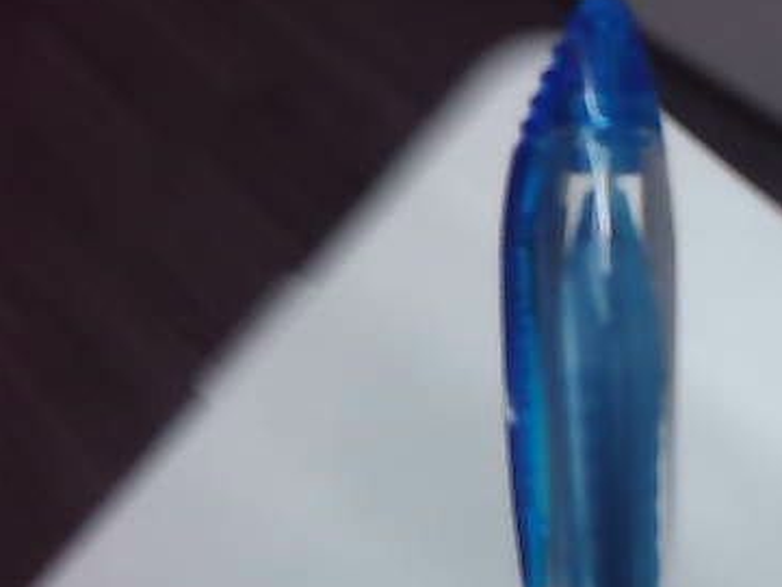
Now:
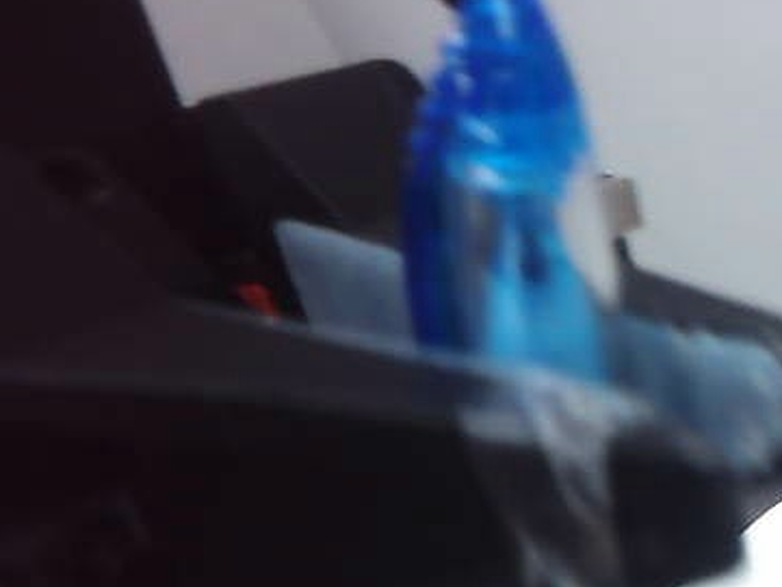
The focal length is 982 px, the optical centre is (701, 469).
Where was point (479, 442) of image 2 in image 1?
moved
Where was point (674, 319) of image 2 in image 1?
moved
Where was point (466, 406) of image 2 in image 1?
moved
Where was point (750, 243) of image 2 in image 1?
out of view
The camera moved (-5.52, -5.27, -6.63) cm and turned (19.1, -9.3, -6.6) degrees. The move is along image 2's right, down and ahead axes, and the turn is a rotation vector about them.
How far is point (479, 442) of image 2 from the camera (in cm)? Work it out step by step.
In image 1: it moved, so can't triangulate
Depth by eye ≈ 7.2 cm
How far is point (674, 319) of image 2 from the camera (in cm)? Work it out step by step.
In image 1: it moved, so can't triangulate
Depth by eye ≈ 7.7 cm
